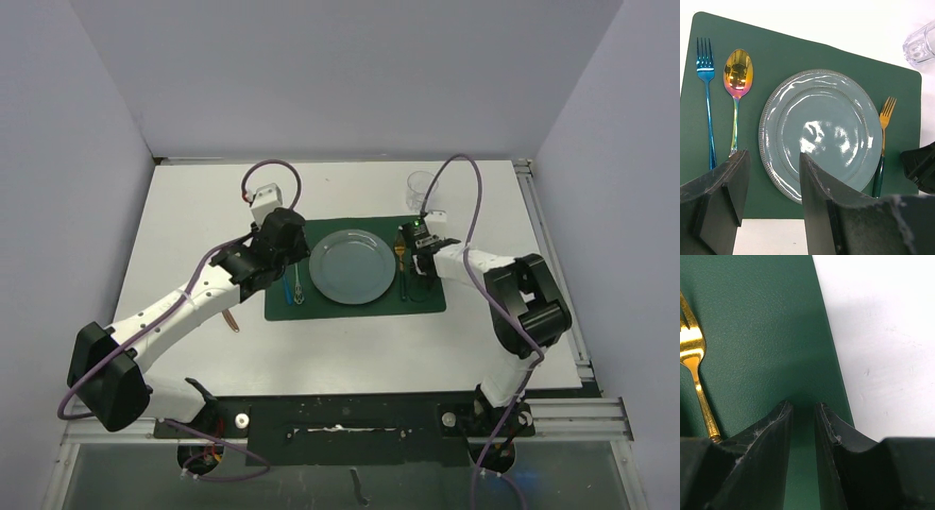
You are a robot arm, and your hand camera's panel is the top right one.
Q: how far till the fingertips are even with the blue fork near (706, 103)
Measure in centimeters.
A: About 14.1 cm, forward only.
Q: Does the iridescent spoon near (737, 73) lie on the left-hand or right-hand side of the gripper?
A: left
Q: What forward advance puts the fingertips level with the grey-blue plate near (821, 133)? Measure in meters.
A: Roughly 0.140 m.
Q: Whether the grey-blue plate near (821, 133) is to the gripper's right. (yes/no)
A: Yes
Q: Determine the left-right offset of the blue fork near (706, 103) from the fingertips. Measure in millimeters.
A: I'd say 104 mm to the left.
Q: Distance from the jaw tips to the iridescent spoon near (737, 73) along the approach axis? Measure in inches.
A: Around 6.7 in to go.
